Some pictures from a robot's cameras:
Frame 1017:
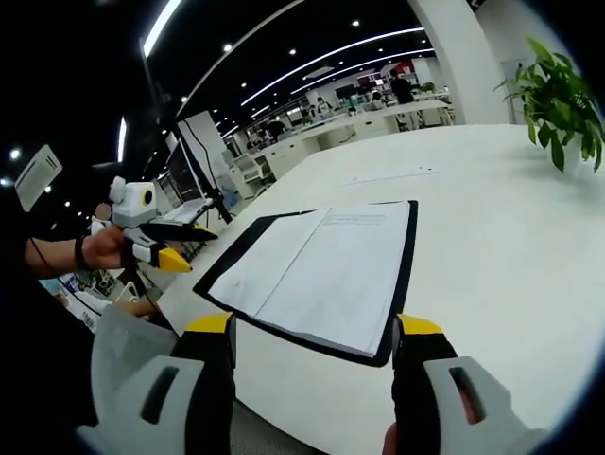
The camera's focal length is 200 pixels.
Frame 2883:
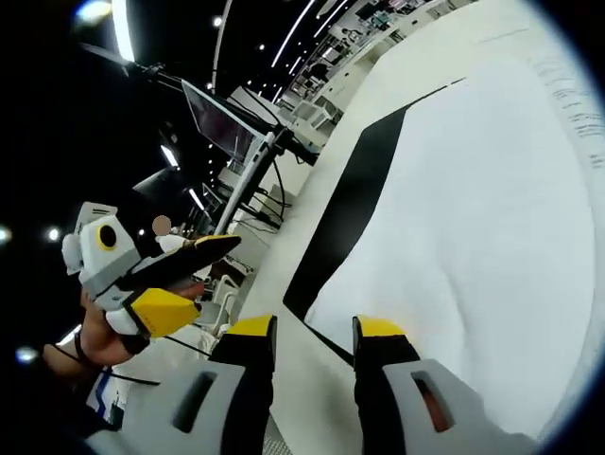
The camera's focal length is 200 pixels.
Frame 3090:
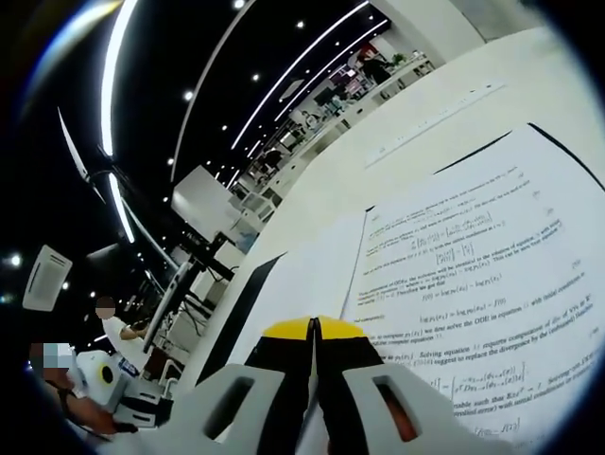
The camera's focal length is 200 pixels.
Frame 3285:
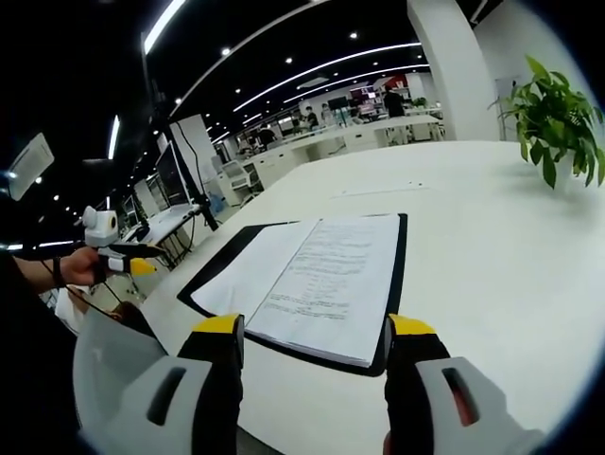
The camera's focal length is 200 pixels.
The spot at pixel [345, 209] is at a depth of 50.1 cm.
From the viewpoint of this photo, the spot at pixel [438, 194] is 40.6 cm away.
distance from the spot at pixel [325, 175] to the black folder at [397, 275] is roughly 65.9 cm
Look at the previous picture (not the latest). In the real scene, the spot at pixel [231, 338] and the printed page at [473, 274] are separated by 30.2 cm, point to point.
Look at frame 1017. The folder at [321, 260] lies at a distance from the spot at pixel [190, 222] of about 49.2 cm.
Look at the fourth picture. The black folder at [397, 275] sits 26.3 cm from the camera.
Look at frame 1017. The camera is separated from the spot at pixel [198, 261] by 58.2 cm.
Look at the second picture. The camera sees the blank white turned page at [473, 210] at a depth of 9.2 cm.
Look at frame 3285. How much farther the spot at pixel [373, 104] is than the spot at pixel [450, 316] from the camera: 395.7 cm.
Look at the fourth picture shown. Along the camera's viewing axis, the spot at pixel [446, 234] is 29.1 cm out.
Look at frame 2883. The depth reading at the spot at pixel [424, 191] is 13.8 cm.
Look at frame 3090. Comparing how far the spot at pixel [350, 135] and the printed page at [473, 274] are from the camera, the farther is the spot at pixel [350, 135].
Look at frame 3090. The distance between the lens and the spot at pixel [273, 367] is 6.3 cm.
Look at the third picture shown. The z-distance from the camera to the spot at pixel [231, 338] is 25.5 cm.
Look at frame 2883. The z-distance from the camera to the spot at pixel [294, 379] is 15.5 cm.
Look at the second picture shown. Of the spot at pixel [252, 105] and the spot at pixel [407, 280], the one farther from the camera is the spot at pixel [252, 105].
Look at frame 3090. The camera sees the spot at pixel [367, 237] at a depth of 16.9 cm.
